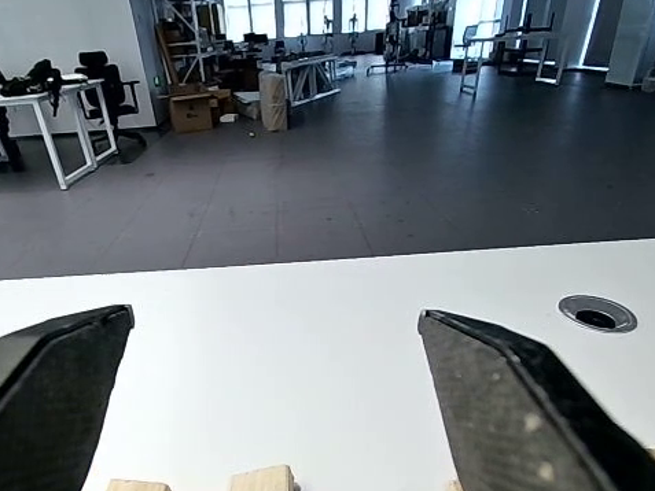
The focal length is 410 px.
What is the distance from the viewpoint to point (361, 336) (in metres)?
0.368

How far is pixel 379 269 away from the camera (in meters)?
0.475

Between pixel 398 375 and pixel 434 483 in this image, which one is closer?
pixel 434 483

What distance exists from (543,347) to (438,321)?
2.2cm

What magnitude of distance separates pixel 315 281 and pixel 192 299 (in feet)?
0.435

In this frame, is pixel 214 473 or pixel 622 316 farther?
pixel 622 316

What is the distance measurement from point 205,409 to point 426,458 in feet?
0.520

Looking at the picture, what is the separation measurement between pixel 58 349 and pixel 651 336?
17.33 inches

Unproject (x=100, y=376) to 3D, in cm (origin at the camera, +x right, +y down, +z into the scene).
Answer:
(-4.4, 2.5, 7.5)

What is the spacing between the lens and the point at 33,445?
0.054 m

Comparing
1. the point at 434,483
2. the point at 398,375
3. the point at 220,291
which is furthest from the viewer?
the point at 220,291

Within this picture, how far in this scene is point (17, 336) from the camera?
0.206 ft

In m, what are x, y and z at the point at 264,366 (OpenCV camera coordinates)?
(-0.052, 0.101, 0.332)

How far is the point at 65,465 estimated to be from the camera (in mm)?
61

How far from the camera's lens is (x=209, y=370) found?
327 millimetres

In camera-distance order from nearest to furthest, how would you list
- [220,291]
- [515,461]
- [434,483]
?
[515,461] < [434,483] < [220,291]

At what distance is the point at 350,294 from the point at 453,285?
0.349ft

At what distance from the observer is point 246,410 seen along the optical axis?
11.40 inches

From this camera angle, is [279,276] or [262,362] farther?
[279,276]

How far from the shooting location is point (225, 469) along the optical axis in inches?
9.64

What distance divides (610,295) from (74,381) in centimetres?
47.3

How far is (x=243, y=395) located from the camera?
11.91 inches

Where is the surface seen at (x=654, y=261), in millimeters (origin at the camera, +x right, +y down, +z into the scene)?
(349, 20, 483)
